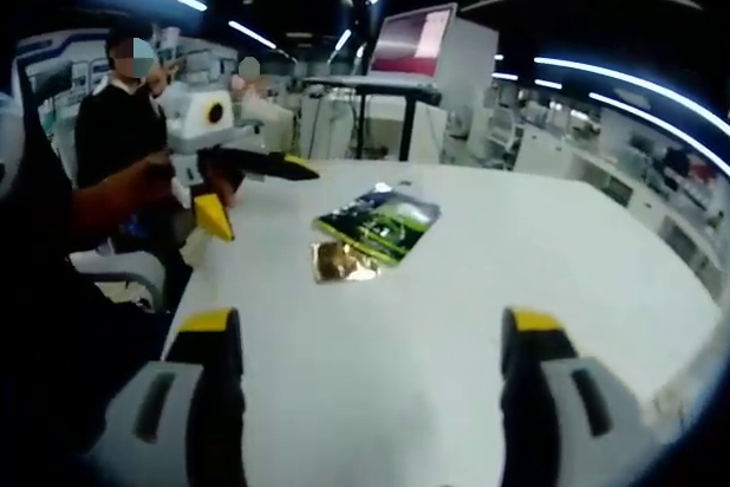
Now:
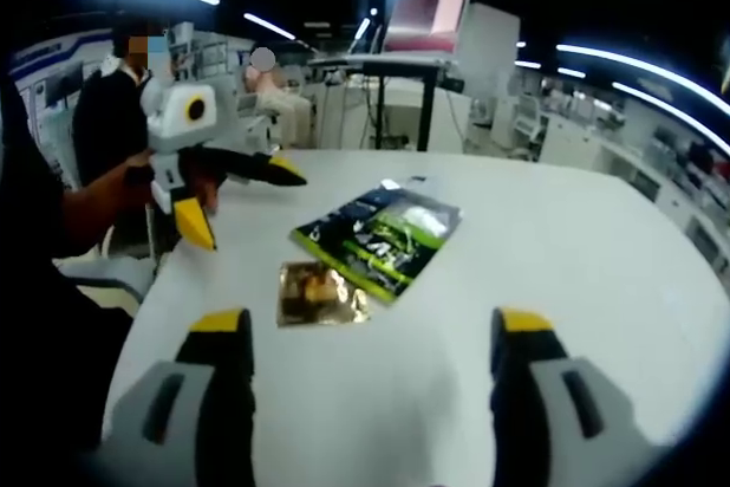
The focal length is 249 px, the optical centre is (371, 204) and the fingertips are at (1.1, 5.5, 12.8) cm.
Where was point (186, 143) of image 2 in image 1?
[205, 144]
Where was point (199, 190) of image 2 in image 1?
[216, 187]
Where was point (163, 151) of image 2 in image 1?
[183, 151]
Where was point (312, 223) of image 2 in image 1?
[327, 215]
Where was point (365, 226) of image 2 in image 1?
[369, 216]
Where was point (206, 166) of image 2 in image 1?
[221, 165]
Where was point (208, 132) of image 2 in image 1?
[226, 134]
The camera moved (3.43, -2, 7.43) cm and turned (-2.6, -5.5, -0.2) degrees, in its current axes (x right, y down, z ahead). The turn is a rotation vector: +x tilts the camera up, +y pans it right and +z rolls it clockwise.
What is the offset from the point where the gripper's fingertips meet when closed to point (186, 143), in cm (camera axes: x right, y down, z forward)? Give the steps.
In image 1: (205, 144)
Lens distortion: too large to triangulate
Depth ≈ 19.5 cm
Right of the camera ≈ -18.8 cm
Down from the camera ≈ -6.2 cm
Offset = (right, down, depth) - fingertips = (-18.8, -6.2, 19.5) - (1.1, 5.5, 12.8) = (-19.9, -11.7, 6.7) cm
Between the fingers? no
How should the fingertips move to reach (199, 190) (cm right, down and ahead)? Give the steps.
In image 1: (216, 187)
Lens distortion: too large to triangulate
Depth ≈ 22.0 cm
Right of the camera ≈ -18.5 cm
Down from the camera ≈ -1.5 cm
Offset = (right, down, depth) - fingertips = (-18.5, -1.5, 22.0) - (1.1, 5.5, 12.8) = (-19.6, -7.0, 9.2) cm
Between the fingers? no
